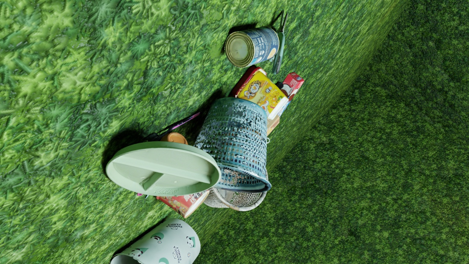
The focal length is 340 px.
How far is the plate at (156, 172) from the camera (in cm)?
69.2
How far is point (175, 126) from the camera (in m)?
0.772
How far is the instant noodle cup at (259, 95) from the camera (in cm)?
94.1
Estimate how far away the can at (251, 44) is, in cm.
72.6
